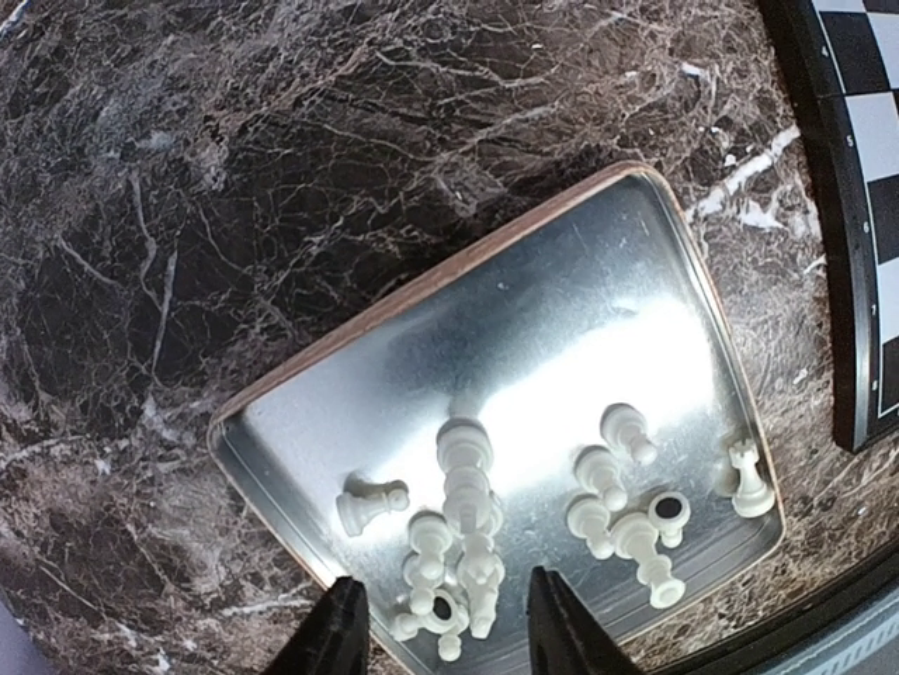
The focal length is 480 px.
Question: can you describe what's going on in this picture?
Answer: a shiny metal tray holding a bunch of white chess pieces sits on a dark marbled surface with pale veins. part of a black and white chessboard shows at the right edge, and two dark gripper fingers poke in from the bottom.

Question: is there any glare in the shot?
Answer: yeah, there's a bright patch of glare reflecting off the metal.

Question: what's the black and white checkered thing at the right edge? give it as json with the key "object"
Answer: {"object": "chessboard"}

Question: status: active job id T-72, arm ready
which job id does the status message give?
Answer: T-72

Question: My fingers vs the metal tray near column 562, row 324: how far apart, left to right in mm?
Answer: 36 millimetres right

